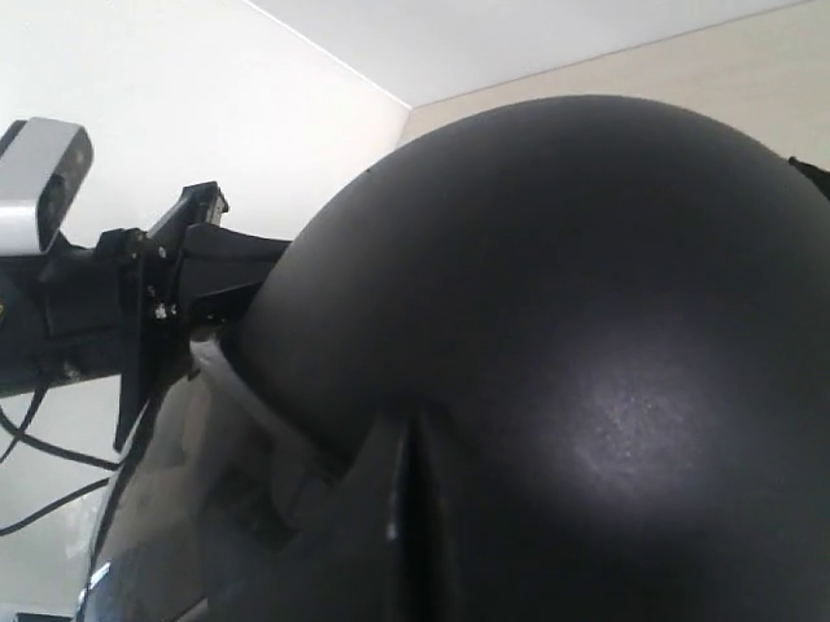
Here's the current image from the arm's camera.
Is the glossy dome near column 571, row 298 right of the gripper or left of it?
right
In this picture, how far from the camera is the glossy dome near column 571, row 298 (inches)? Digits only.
4.1
